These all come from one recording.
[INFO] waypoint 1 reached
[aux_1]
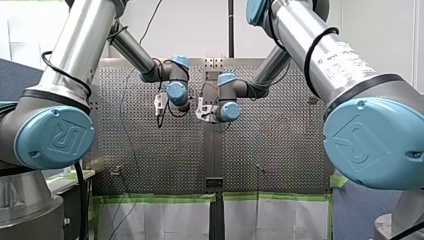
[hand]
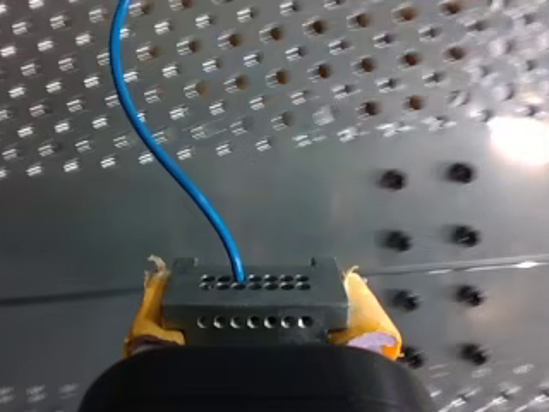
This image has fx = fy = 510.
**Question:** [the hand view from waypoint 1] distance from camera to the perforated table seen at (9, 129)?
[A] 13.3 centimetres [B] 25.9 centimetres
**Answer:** B

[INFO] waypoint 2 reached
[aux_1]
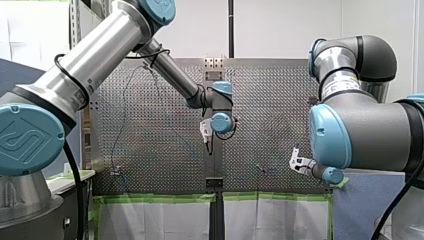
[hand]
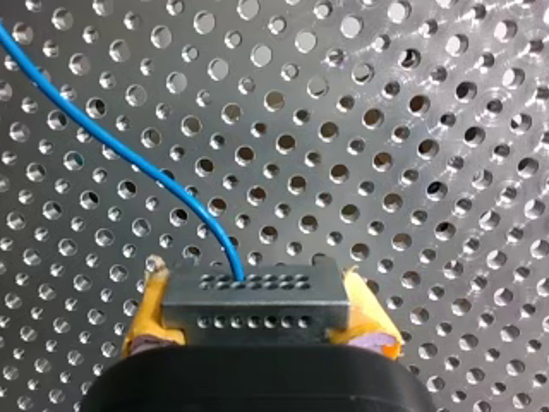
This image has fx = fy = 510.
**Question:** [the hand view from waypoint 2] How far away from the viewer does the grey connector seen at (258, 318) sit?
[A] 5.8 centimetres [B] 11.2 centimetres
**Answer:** B

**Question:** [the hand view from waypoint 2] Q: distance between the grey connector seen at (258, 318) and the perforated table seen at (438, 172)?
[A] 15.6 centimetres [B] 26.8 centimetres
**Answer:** A

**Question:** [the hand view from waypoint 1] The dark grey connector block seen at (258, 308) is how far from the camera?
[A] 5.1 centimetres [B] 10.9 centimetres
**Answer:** B

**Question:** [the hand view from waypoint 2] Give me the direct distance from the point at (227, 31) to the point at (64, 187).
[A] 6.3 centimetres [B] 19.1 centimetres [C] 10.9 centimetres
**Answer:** C

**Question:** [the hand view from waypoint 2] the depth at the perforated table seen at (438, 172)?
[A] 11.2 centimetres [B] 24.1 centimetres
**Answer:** B

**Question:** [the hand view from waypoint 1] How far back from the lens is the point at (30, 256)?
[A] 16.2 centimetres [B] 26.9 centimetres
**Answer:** B

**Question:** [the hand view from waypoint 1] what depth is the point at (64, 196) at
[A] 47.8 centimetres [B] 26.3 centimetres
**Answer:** B

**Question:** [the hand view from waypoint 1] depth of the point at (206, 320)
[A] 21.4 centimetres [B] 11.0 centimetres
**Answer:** B

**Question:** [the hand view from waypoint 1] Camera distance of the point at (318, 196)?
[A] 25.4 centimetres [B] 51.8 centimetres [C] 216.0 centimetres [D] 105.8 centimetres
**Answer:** A

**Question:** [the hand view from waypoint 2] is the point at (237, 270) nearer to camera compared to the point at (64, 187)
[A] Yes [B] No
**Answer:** A

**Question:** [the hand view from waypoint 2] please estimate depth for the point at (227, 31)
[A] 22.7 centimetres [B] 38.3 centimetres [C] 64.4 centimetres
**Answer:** A

